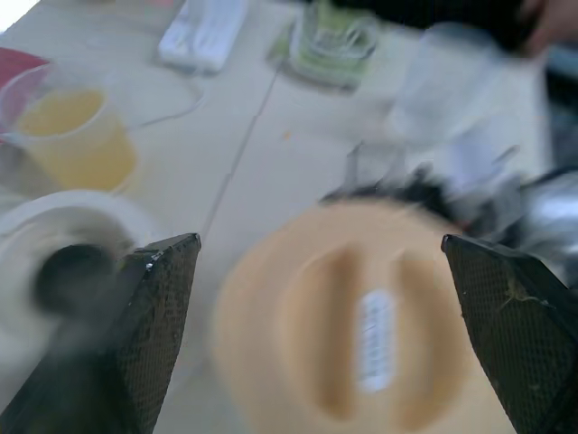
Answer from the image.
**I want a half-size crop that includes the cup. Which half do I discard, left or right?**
right

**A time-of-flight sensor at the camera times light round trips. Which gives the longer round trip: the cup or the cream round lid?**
the cup

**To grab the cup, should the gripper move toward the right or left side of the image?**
left

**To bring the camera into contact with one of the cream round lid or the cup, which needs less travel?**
the cream round lid

